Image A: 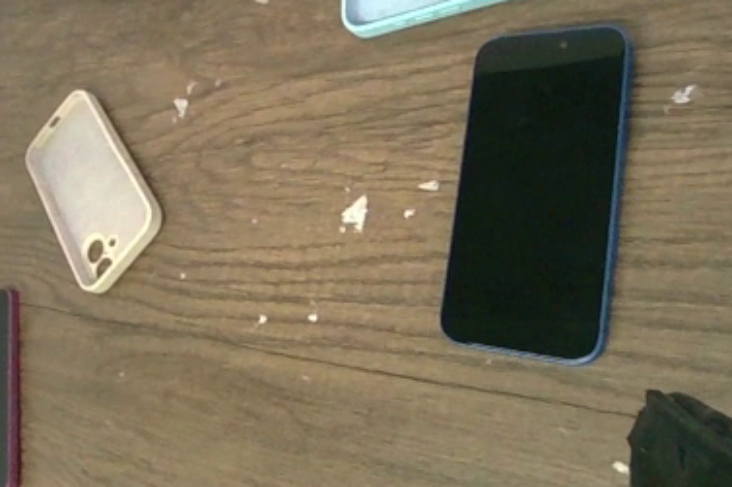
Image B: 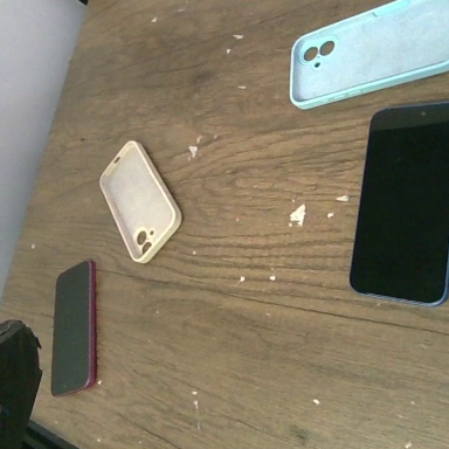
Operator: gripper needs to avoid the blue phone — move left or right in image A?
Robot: left
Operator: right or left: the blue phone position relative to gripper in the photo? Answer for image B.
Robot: right
